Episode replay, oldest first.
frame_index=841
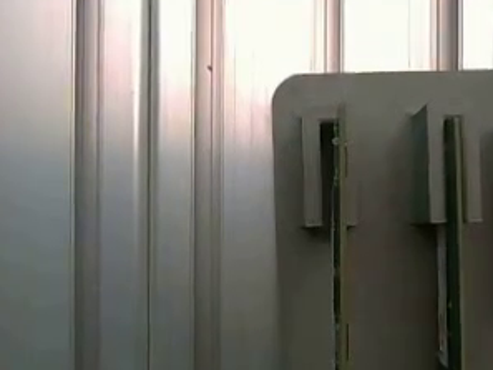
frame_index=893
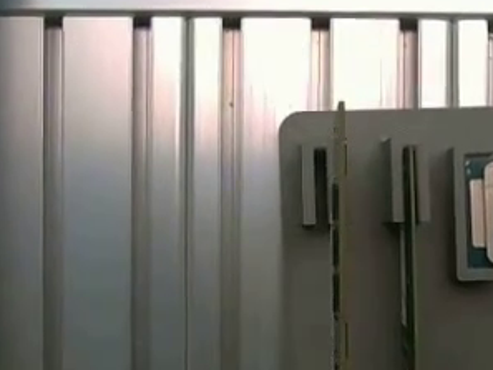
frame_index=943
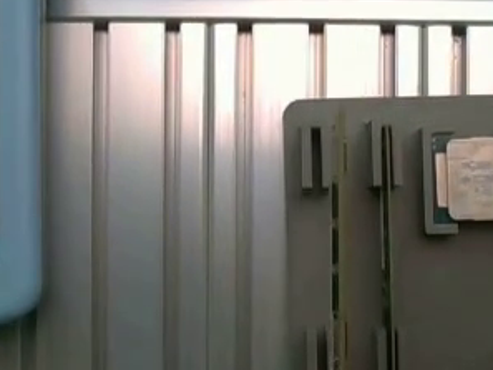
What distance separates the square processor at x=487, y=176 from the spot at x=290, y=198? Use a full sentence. A straight line from the square processor at x=487, y=176 to the spot at x=290, y=198 would be 105 mm long.
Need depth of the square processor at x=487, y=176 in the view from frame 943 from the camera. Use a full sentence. The square processor at x=487, y=176 in the view from frame 943 sits 335 mm from the camera.
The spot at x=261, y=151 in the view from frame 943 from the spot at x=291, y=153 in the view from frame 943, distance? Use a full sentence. The real-world distance between the spot at x=261, y=151 in the view from frame 943 and the spot at x=291, y=153 in the view from frame 943 is approximately 17 mm.
